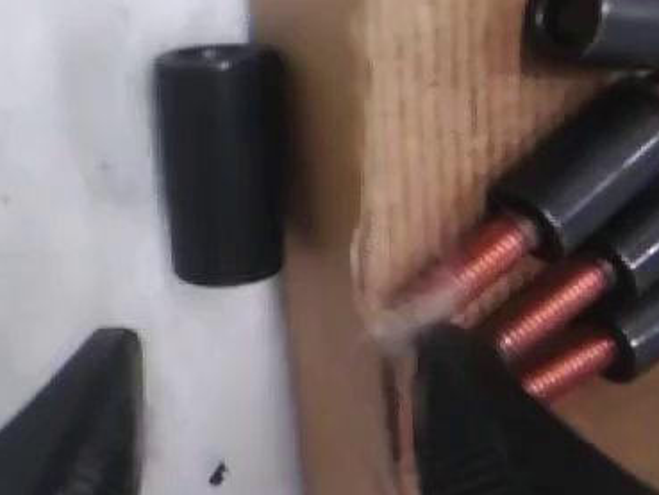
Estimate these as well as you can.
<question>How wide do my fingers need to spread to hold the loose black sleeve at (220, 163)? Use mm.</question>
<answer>approx. 21 millimetres</answer>
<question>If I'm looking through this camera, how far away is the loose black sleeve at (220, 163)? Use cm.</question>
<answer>approx. 13.2 centimetres</answer>
